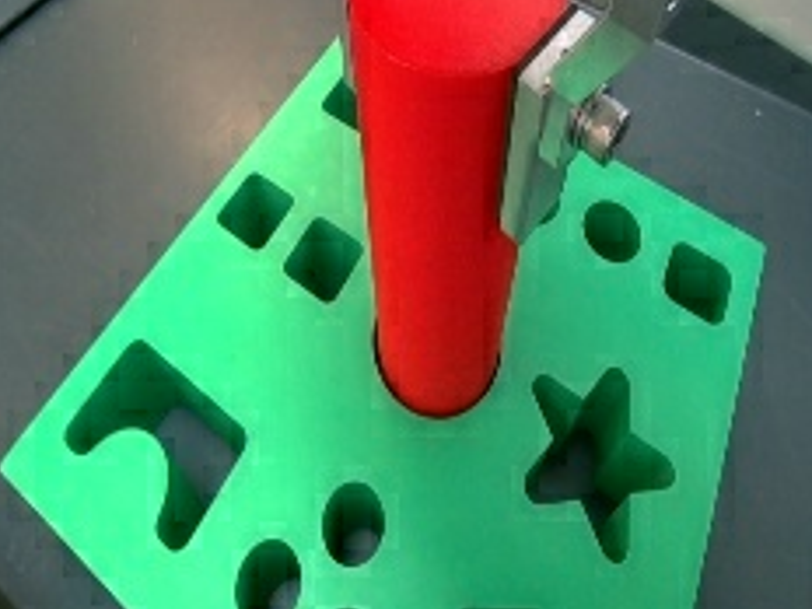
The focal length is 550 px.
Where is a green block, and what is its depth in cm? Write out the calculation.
Pixel: (246, 544)
Endpoints: (126, 307), (705, 547)
Span in pixels = √((705 - 126)² + (547 - 307)²) = 627 px
True span ≈ 23.3 cm
Depth = focal length · true span / span in pixels = 550 · 23.3 / 627 = 20.4 cm
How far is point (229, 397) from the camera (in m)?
0.211
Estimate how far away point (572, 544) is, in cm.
19.0
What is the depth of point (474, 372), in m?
0.193
